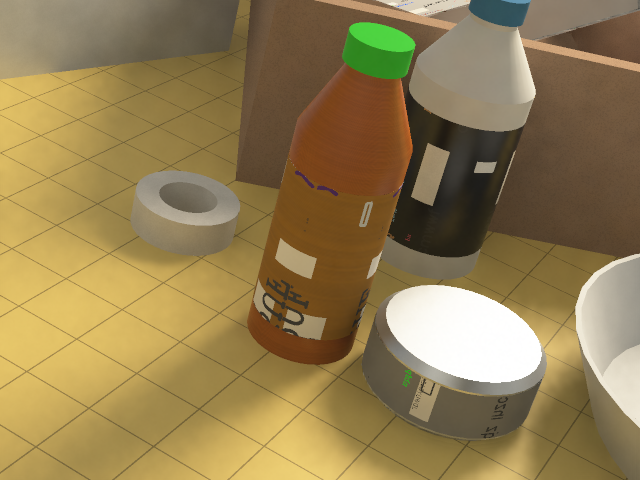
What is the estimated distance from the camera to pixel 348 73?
0.554m

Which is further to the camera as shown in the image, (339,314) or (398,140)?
(339,314)

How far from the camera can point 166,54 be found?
87.5 centimetres

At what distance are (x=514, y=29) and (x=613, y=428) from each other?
21.3 cm

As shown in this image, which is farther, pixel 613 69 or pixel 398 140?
pixel 613 69

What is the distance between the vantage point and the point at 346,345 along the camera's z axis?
2.022 ft

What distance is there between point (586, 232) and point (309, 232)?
26.0cm

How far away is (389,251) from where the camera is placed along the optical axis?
2.318 feet

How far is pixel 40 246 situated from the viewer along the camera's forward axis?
64.2cm

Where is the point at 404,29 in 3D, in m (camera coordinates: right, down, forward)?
(0.047, -0.117, 0.702)

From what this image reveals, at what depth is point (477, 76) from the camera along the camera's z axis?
651 mm

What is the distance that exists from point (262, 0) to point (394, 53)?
0.314 metres

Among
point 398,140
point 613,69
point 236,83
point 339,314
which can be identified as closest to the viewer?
point 398,140

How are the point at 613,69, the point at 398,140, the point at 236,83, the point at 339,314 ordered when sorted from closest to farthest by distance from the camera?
1. the point at 398,140
2. the point at 339,314
3. the point at 613,69
4. the point at 236,83

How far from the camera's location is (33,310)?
0.595m

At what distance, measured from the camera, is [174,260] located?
660 mm

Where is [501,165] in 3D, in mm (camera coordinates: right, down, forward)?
(98, -40, 680)

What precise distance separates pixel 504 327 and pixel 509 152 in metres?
0.112

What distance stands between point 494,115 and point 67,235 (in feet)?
0.758

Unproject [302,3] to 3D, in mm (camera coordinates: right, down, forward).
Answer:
(-10, -130, 694)

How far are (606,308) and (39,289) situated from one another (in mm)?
293

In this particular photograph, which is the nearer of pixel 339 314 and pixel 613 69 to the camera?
pixel 339 314

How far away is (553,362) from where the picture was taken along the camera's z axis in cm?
66.2
